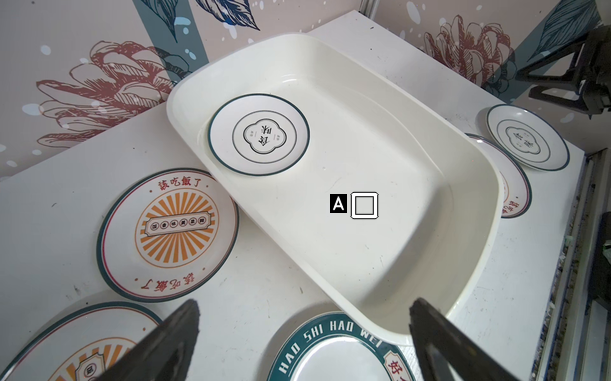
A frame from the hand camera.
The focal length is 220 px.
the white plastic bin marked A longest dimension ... 18 inches
